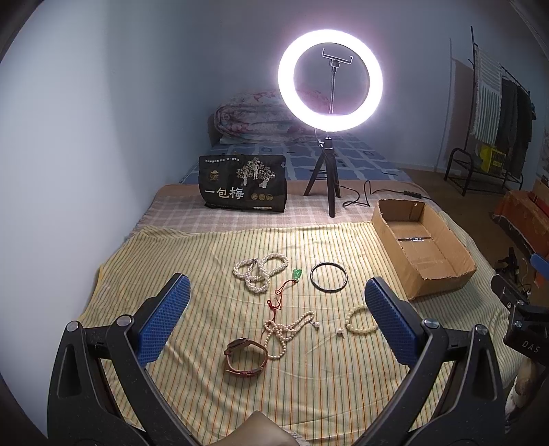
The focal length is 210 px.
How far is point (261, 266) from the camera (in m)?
0.385
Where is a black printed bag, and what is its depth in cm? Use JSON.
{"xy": [231, 182], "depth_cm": 54.5}
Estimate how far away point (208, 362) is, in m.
0.239
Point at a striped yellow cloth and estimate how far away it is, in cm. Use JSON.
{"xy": [332, 383], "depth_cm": 21.2}
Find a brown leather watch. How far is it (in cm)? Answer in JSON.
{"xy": [241, 342], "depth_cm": 25.2}
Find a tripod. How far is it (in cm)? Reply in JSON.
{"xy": [326, 158], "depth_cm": 52.4}
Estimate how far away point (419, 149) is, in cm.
172.1
